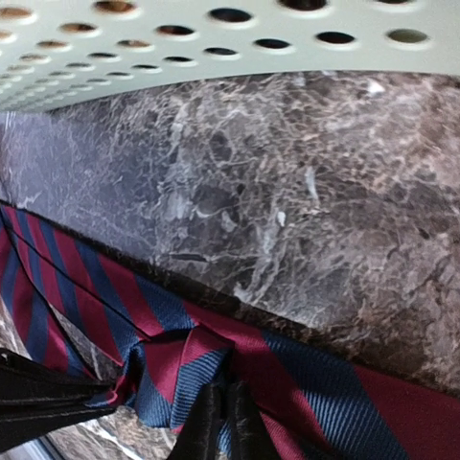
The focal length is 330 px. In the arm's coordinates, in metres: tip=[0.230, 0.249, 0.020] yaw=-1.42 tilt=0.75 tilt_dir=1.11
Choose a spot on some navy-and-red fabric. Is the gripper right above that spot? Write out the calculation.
Navy-and-red fabric: at (328, 407)
Going straight down, the gripper lands at: (245, 382)
Error right in the image ≈ 0.031 m
Error up in the image ≈ 0.001 m
Image right, in the arm's axes = (cos(yaw), sin(yaw)) = (cos(-1.42), sin(-1.42)) = (0.150, -0.989)
Image up, in the arm's axes = (-sin(yaw), cos(yaw)) = (0.989, 0.150)
Move = error right * image right + error up * image up = 0.031 * (0.150, -0.989) + 0.001 * (0.989, 0.150) = (0.006, -0.031) m
Target = tip + move = (0.230, 0.249) + (0.006, -0.031) = (0.236, 0.218) m
Length of the move = sqrt(0.006^2 + (-0.031)^2) = 0.032 m
Lined up (within 0.02 m)? 0.032 >= 0.02, so no
